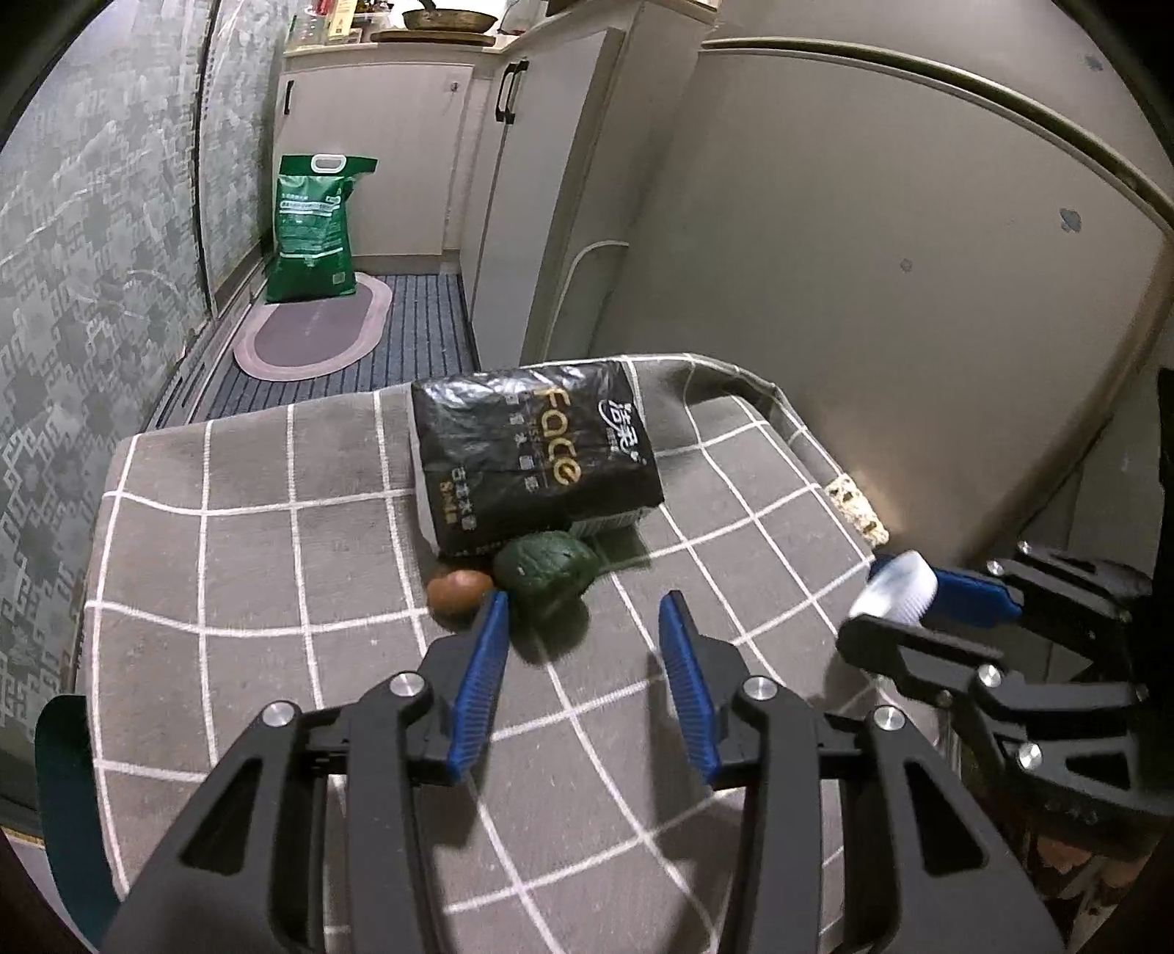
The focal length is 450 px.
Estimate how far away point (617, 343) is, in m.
0.455
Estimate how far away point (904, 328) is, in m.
0.164
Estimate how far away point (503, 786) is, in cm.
9.2
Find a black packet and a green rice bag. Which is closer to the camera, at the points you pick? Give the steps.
Black packet: at (519, 452), depth ≈ 12.9 cm
Green rice bag: at (312, 266), depth ≈ 93.1 cm
Depths: 12.9 < 93.1
Closer to the camera: black packet
